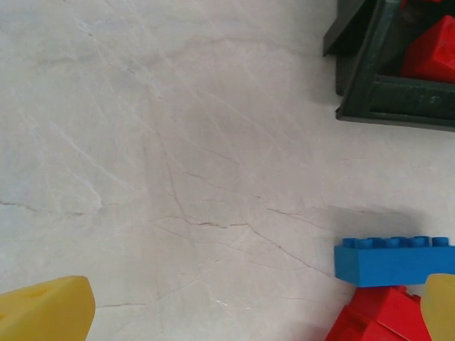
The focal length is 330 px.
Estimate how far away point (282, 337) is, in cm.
18.8
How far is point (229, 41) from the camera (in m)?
0.21
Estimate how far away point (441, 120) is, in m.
0.19
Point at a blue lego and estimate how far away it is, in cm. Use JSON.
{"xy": [398, 260], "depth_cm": 17.5}
